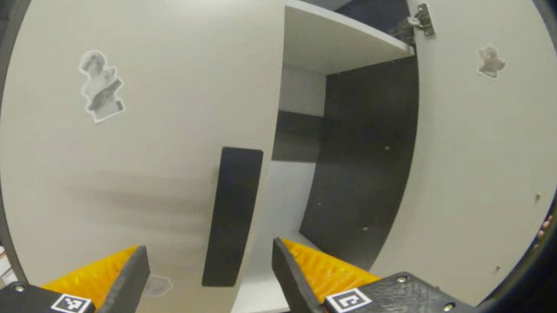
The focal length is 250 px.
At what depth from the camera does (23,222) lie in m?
0.134

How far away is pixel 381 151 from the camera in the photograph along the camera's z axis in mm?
417

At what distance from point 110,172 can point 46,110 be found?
0.278ft

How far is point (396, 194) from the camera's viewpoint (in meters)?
0.370

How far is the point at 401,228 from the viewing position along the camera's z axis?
0.339 metres

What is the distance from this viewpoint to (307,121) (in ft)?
1.881

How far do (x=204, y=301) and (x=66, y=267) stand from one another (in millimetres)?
155

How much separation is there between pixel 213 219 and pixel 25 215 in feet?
0.605

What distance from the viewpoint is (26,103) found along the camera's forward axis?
0.399ft

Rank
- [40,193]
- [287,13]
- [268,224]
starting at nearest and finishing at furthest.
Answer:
[40,193] < [287,13] < [268,224]

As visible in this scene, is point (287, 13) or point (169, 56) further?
point (287, 13)

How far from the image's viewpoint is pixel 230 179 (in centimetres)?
17.7

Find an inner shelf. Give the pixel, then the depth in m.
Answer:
[340,40], 0.334 m

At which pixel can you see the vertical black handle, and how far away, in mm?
(233, 216), 183 mm

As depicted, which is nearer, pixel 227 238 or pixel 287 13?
pixel 227 238

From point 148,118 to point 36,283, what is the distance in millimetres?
268

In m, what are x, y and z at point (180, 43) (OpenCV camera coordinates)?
(-0.076, -0.106, 0.172)

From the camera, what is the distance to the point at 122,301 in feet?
0.264

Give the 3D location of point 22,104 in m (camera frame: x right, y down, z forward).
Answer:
(-0.211, -0.043, 0.120)
